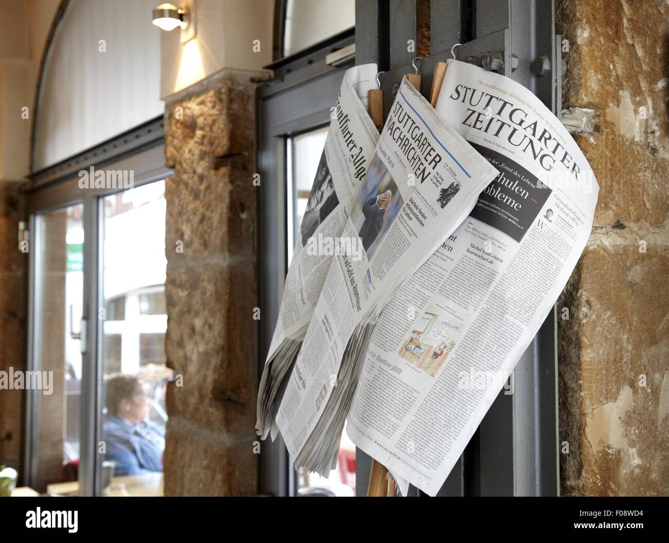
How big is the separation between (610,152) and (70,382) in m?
2.53

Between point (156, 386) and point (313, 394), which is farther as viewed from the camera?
point (156, 386)

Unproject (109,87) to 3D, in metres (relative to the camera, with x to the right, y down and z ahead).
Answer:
(-0.78, -0.64, 2.33)

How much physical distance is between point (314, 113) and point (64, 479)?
86.0 inches

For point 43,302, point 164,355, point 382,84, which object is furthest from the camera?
point 43,302

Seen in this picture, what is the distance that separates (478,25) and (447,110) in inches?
4.9

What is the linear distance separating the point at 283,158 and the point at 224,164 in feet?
0.49

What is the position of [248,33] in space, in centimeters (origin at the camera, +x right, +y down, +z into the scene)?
(-20, -55, 155)

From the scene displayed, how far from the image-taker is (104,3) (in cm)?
232

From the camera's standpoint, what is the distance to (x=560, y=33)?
774 millimetres

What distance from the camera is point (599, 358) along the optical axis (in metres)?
0.77

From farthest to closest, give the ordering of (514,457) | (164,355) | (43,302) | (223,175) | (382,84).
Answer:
1. (43,302)
2. (164,355)
3. (223,175)
4. (382,84)
5. (514,457)

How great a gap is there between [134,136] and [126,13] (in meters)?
0.42

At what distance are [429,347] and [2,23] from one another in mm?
2956

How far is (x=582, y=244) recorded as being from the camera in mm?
681

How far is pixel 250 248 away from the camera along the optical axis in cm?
156

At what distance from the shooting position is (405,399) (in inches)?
26.9

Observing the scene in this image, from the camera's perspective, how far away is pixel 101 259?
7.98 feet

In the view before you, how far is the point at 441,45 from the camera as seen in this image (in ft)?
2.64

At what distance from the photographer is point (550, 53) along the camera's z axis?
74cm

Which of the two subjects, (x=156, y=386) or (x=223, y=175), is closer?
(x=223, y=175)

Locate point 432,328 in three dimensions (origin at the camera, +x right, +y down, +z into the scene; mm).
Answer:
(100, 58, 685)

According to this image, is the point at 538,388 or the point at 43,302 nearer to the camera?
the point at 538,388
